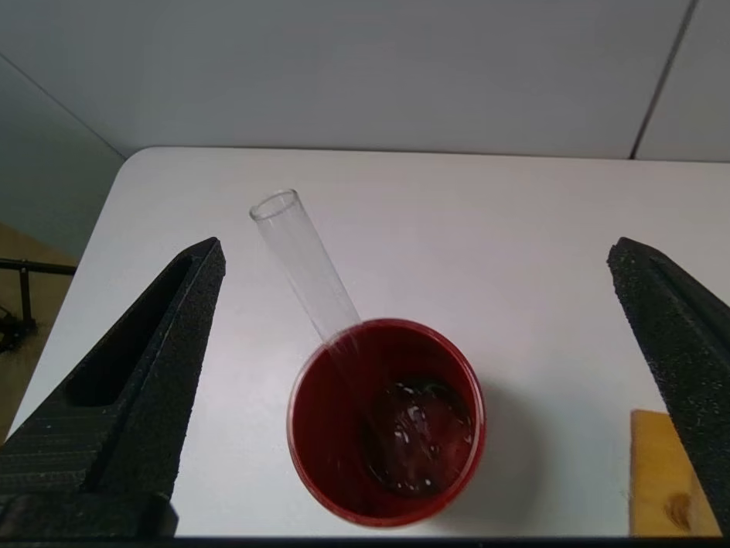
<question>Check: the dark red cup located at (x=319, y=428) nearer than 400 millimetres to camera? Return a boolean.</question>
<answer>True</answer>
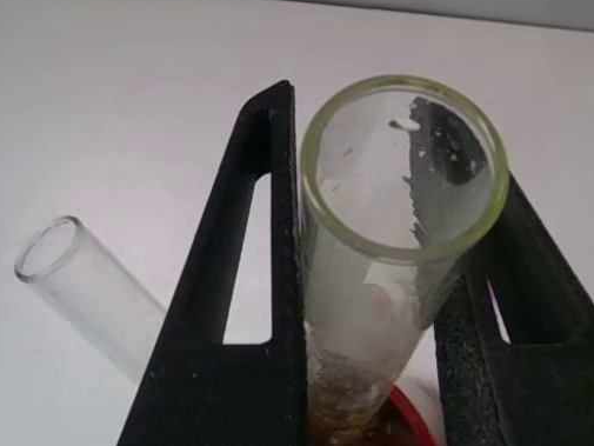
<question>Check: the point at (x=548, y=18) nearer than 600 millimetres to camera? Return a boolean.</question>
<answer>True</answer>
